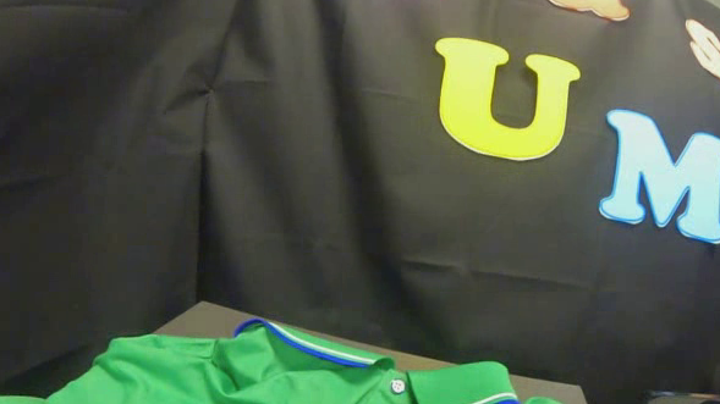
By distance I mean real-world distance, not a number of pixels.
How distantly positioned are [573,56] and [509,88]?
20.8cm

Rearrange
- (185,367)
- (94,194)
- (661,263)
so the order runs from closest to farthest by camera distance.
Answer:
(185,367)
(94,194)
(661,263)

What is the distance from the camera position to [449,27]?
83.9cm

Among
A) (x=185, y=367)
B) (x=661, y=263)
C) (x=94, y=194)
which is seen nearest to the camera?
(x=185, y=367)

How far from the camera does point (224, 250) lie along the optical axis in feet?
2.706

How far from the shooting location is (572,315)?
786mm

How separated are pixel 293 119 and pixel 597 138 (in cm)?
66.4

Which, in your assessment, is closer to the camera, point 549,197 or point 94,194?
point 94,194

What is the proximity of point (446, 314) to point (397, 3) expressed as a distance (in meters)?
0.842

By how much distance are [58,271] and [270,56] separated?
2.114 ft

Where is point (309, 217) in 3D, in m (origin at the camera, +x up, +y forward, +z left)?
(-0.036, 0.848, 0.106)

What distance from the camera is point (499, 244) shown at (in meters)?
0.825

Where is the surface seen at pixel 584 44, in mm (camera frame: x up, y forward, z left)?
(486, 800, -523)

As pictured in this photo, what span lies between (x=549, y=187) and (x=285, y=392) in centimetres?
78.2

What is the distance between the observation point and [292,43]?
81.9 centimetres

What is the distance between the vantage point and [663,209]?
0.746m

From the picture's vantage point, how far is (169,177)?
2.479 feet

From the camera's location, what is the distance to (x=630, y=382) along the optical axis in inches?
29.28

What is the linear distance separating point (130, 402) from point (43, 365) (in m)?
0.626

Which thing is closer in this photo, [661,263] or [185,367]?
[185,367]

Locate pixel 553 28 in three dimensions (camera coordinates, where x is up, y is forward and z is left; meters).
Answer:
(0.525, 0.816, -0.447)

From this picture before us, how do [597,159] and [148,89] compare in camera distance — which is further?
[597,159]

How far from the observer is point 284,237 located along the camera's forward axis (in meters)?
0.844
